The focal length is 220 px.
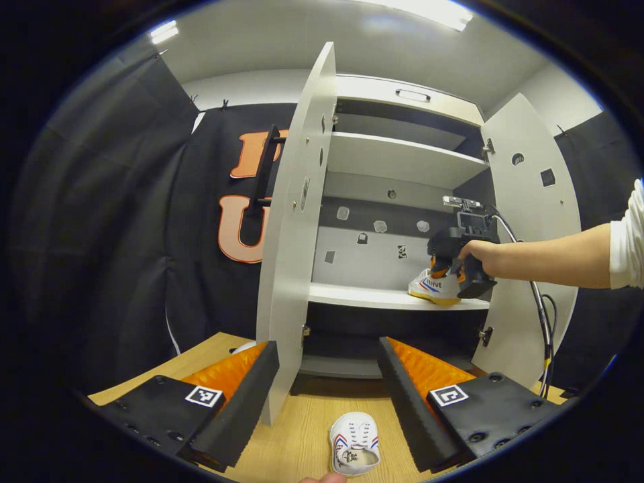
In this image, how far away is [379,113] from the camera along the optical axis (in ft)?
1.66

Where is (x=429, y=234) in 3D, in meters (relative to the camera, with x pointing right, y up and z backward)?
(0.326, 0.025, -0.592)

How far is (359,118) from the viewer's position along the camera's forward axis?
0.55 meters

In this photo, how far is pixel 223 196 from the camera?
29.87 inches

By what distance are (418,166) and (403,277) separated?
365mm

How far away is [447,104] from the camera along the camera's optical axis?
439 mm

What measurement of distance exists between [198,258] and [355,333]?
0.66 metres

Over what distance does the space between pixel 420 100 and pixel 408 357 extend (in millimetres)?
691

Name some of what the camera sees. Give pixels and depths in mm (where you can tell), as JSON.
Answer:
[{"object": "shoe cabinet", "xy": [400, 201], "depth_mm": 600}, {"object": "shelf", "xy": [369, 296]}]

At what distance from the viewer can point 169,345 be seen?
1.935ft

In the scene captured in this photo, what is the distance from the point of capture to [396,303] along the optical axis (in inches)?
15.18

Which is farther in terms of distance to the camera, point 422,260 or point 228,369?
point 422,260

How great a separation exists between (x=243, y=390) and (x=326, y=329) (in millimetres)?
582

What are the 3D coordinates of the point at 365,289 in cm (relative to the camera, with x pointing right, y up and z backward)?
(11.8, -14.7, -55.6)

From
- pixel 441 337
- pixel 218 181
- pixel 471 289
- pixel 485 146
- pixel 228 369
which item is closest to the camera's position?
pixel 228 369

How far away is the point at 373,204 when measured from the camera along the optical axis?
0.60 meters

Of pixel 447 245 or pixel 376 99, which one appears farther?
pixel 376 99

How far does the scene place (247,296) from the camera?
0.74 m
